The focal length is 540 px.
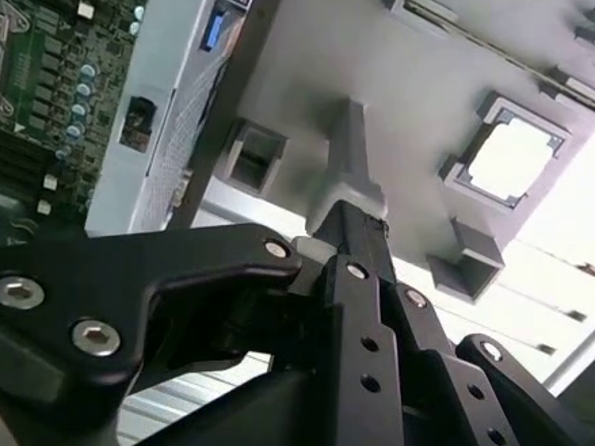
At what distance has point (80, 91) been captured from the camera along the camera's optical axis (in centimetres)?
33.5

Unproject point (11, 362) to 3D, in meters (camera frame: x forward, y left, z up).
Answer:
(0.066, 0.035, -0.017)

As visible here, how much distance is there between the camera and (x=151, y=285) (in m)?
0.085

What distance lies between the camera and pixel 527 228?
0.388m

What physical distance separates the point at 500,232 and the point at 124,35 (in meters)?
0.282

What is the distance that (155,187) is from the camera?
0.787 feet

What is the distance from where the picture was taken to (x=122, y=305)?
0.257 feet

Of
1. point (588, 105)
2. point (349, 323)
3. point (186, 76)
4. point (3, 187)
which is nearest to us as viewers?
point (349, 323)

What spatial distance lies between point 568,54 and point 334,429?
329 millimetres

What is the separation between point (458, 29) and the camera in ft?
1.045

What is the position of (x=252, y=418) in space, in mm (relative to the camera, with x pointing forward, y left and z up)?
(75, 6, -28)

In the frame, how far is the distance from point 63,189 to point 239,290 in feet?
1.008

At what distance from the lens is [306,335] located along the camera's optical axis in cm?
10.6

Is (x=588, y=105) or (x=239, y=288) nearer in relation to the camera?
(x=239, y=288)

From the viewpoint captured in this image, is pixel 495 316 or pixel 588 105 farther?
pixel 495 316

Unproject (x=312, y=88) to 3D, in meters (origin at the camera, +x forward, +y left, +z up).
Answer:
(0.345, -0.010, 0.084)

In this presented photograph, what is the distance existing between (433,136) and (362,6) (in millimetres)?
93

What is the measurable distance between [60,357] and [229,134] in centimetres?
30.6

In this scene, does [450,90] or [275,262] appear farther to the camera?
[450,90]

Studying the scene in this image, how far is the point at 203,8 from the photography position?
17.3 centimetres

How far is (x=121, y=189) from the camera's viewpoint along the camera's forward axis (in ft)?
0.671

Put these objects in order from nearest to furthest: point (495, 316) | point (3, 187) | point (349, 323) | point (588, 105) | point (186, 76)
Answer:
point (349, 323), point (186, 76), point (588, 105), point (3, 187), point (495, 316)

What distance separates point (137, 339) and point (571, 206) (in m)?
0.376
